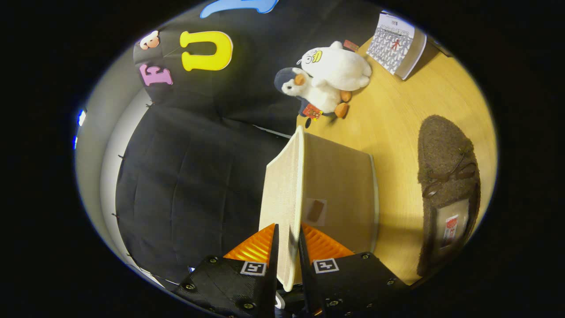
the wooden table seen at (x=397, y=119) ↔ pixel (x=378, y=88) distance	12.5 cm
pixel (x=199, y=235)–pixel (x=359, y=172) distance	100.2 cm
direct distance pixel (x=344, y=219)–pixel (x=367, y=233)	7.2 cm
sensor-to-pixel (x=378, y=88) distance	25.5 cm
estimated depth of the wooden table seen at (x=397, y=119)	20.8 cm
